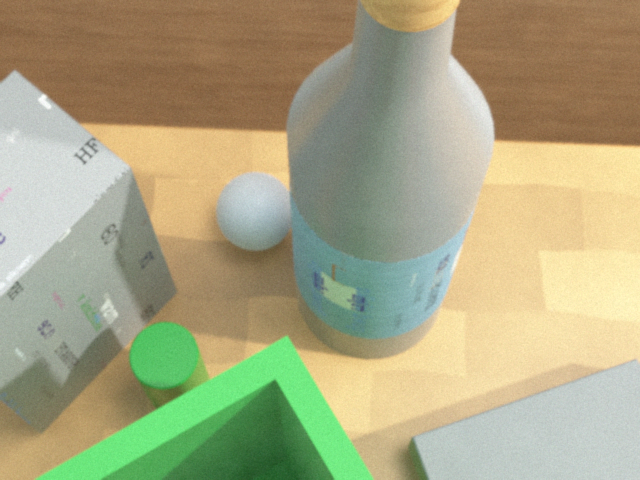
pixel (357, 202) z distance from camera: 0.412 m.
the ball @ (254, 211) camera range: 0.579 m.
the cylinder @ (166, 362) distance to camera: 0.525 m.
pixel (386, 114) or pixel (295, 216) farther away: Pixel (295, 216).
pixel (109, 478) depth: 0.410 m.
3D dist the ball @ (254, 211) to the cylinder @ (166, 362): 0.095 m.
